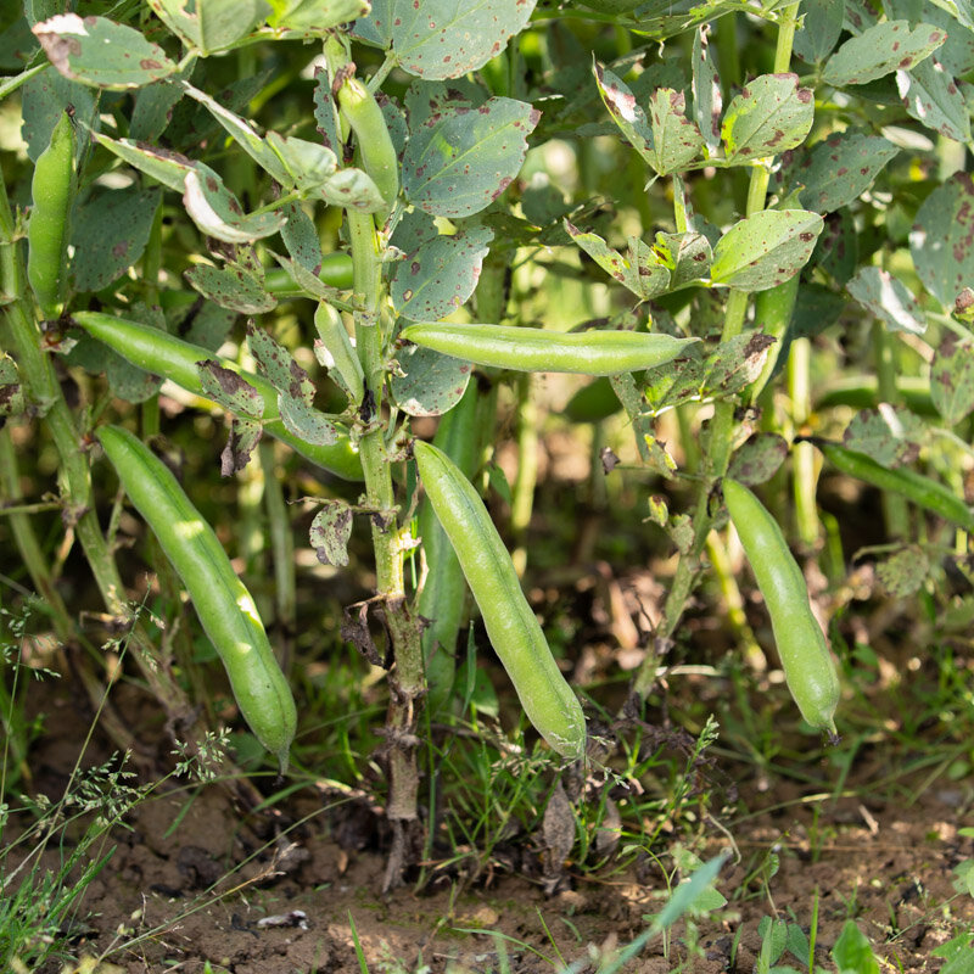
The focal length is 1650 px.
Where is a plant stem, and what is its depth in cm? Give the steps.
Pixel: (387, 557)
Endpoints: (363, 216), (397, 883)
Span in pixels = sqrt((397 - 363)**2 + (883 - 216)**2) = 668 px
Real span ~ 29.3 cm
Depth = focal length * real span / span in pixels = 1650 * 29.3 / 668 = 72.4 cm
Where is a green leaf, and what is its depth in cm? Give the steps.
Pixel: (102, 52)
Endpoints: (34, 32), (174, 72)
Span in pixels = sqrt((174 - 34)**2 + (72 - 32)**2) = 146 px
Real span ~ 5.4 cm
Depth = focal length * real span / span in pixels = 1650 * 5.4 / 146 = 61.0 cm
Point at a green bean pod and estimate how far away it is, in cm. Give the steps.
Pixel: (210, 589)
Endpoints: (117, 426), (285, 770)
Span in pixels = sqrt((285 - 117)**2 + (770 - 426)**2) = 383 px
Real span ~ 17.1 cm
Depth = focal length * real span / span in pixels = 1650 * 17.1 / 383 = 73.7 cm
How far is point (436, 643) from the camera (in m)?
0.79
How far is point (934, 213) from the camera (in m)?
0.80
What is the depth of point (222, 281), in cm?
67.7
